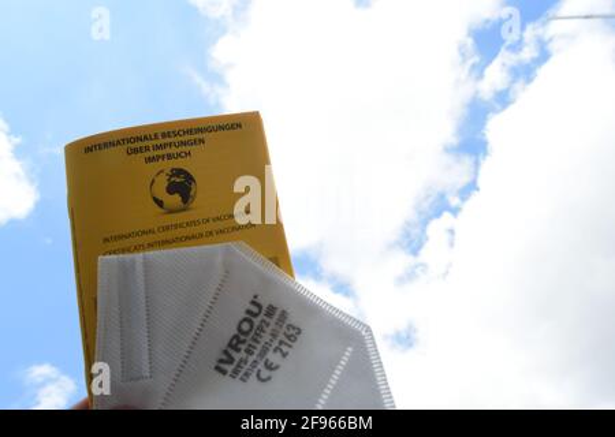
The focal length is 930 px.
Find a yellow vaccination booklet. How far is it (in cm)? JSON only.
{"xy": [166, 197], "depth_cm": 44.0}
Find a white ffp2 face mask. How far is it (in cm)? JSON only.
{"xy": [228, 336], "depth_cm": 37.6}
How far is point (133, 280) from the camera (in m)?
0.38
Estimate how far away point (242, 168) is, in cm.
45.3
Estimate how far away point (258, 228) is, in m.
0.44
